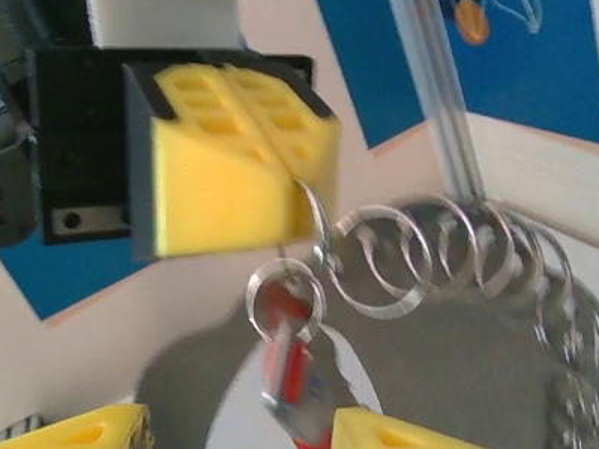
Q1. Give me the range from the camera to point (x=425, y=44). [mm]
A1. 826 millimeters from the camera.

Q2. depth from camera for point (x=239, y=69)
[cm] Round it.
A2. That's 17 centimeters.

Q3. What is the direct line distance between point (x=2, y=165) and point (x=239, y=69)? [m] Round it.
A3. Just about 0.16 meters.

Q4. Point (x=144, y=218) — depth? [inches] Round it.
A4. 6 inches or so.

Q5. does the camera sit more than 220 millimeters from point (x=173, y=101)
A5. no

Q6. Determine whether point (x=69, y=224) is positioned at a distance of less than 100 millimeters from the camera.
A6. no

